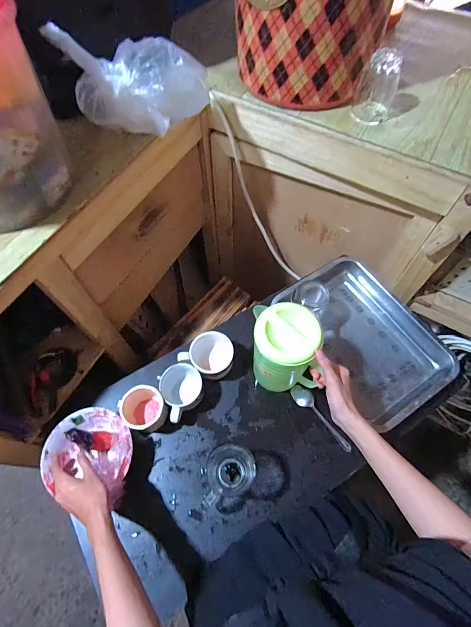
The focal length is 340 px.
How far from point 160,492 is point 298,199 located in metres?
0.70

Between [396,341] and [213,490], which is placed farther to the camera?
[396,341]

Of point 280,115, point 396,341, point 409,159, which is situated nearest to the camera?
point 409,159

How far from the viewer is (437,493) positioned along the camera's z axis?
1.382ft

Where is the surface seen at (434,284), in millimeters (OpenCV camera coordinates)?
(490, -73, 831)

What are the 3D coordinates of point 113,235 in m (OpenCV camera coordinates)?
(-0.240, -0.153, 0.664)

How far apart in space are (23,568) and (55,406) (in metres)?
0.92

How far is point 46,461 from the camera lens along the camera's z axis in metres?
0.58

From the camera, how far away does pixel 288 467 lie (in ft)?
2.08

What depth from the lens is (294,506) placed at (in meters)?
0.60

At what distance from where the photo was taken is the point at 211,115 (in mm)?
729

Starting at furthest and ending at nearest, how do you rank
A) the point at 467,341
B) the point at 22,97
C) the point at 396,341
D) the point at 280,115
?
1. the point at 467,341
2. the point at 396,341
3. the point at 280,115
4. the point at 22,97

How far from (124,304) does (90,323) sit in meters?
0.12

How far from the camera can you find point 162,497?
0.61 metres

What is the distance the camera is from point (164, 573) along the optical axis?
0.56 m

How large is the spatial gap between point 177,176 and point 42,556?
4.509ft

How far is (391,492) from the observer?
1.491 ft

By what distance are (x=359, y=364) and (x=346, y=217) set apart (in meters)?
0.34

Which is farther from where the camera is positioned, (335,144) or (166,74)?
(335,144)

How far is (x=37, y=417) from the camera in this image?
27.50 inches

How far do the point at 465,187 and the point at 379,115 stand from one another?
0.709 ft

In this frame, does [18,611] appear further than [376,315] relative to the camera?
Yes

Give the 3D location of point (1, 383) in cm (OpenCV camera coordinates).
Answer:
(-47.3, 14.2, 68.0)
